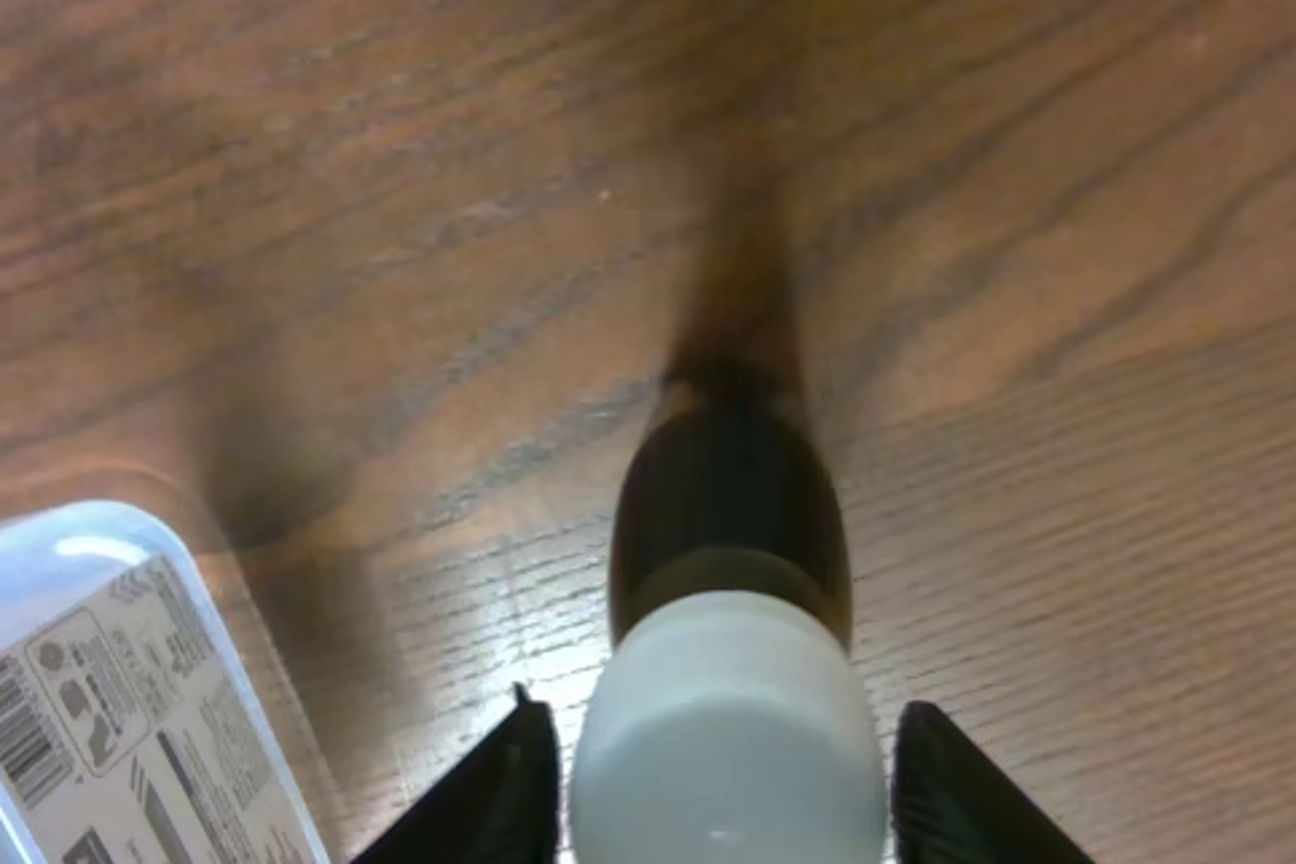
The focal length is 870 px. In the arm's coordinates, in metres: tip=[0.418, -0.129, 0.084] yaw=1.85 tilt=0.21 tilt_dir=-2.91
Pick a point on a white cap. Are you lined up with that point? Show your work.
White cap: at (725, 790)
Going straight down, the gripper lands at: (725, 772)
Offset right in the image ≈ 0.000 m
Offset up in the image ≈ 0.009 m, ignoring height (the point only appears below the landing spot because of the viewpoint)
Image right, in the arm's axes = (cos(yaw), sin(yaw)) = (cos(1.85), sin(1.85)) = (-0.276, 0.961)
Image up, in the arm's axes = (-sin(yaw), cos(yaw)) = (-0.961, -0.276)
Move = offset right * image right + offset up * image up = 0.000 * (-0.276, 0.961) + 0.009 * (-0.961, -0.276) = (-0.009, -0.002) m
Target = tip + move = (0.418, -0.129) + (-0.009, -0.002) = (0.409, -0.131) m
Length of the move = sqrt((-0.009)^2 + (-0.002)^2) = 0.009 m
Lined up (within 0.02 m)? 0.009 < 0.02, so yes
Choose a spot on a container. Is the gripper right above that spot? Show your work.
Container: at (95, 808)
Going straight down, the gripper lands at: (725, 772)
Offset right in the image ≈ -0.103 m
Offset up in the image ≈ -0.034 m
Image right, in the arm's axes = (cos(yaw), sin(yaw)) = (cos(1.85), sin(1.85)) = (-0.276, 0.961)
Image up, in the arm's axes = (-sin(yaw), cos(yaw)) = (-0.961, -0.276)
Move = offset right * image right + offset up * image up = -0.103 * (-0.276, 0.961) + (-0.034) * (-0.961, -0.276) = (0.061, -0.090) m
Target = tip + move = (0.418, -0.129) + (0.061, -0.090) = (0.479, -0.219) m
Length of the move = sqrt(0.061^2 + (-0.090)^2) = 0.109 m
Lined up (within 0.02 m)? 0.109 >= 0.02, so no
